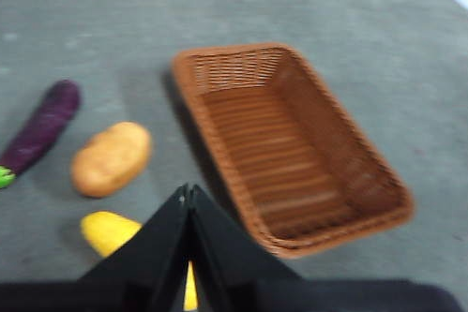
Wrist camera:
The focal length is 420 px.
1. Q: how far are the fingertips from the potato @ (x=112, y=157) in centimeters? Round it.
Looks like 30 centimetres.
2. Q: how far are the fingertips from the basket @ (x=294, y=145) in centimeters? Round it.
Looks like 45 centimetres.
3. Q: how far are the fingertips from the yellow vegetable @ (x=108, y=231) in centimeters? Round it.
Looks like 28 centimetres.
